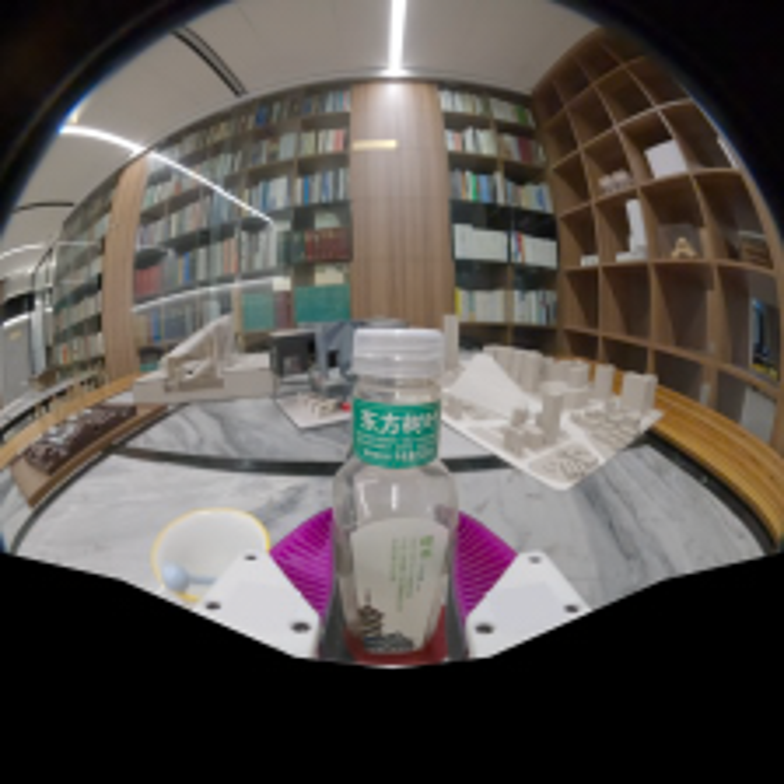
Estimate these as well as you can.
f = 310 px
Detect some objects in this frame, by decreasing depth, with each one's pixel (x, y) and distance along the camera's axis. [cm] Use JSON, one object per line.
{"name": "wooden shelf", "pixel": [579, 344], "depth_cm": 231.4}
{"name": "wooden shelf", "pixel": [582, 292], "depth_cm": 218.0}
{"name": "wooden shelf", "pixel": [579, 243], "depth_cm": 205.0}
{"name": "wooden shelf", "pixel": [568, 180], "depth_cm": 185.9}
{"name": "wooden shelf", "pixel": [621, 351], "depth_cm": 182.3}
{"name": "wooden shelf", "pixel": [624, 288], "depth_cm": 168.8}
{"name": "white architectural model", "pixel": [204, 365], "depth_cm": 80.3}
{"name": "white architectural model", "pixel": [306, 411], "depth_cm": 69.9}
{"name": "white architectural model", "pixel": [558, 421], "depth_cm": 50.5}
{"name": "white bowl", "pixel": [197, 544], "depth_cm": 17.3}

